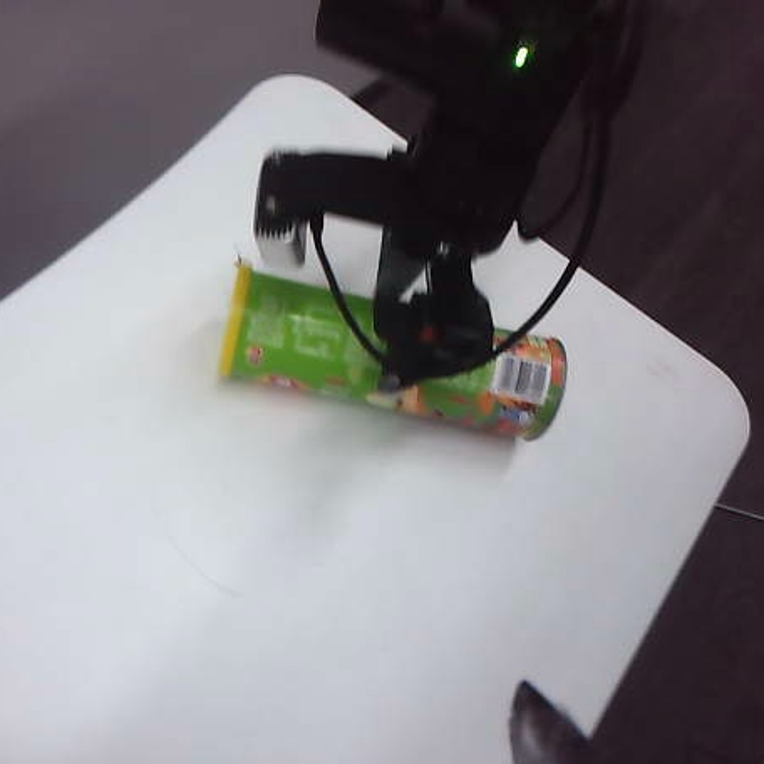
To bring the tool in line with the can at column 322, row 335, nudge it right.
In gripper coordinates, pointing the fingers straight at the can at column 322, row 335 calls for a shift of 2.8 centimetres to the right and 10.2 centimetres down.
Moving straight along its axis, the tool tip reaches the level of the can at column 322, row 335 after 34.6 centimetres.
